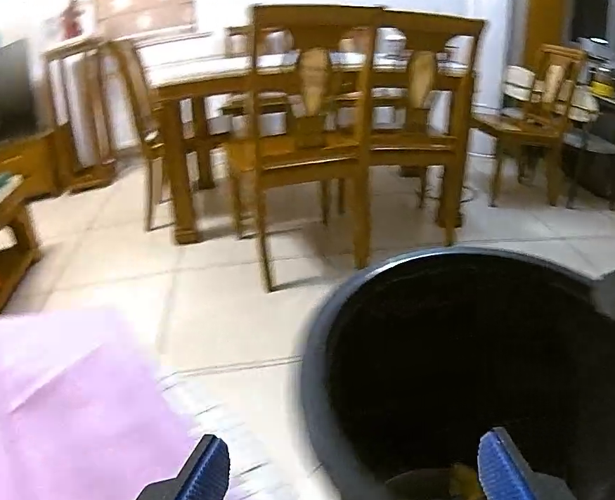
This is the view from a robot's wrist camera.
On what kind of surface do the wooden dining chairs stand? A pale tiled floor
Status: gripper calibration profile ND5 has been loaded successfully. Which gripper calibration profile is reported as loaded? The loaded gripper calibration profile is ND5.
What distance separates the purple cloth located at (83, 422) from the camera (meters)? ~0.21 metres
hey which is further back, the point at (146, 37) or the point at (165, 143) The point at (146, 37)
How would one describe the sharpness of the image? The image is somewhat blurred, particularly in the foreground.
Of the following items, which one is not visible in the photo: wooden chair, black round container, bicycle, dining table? Bicycle
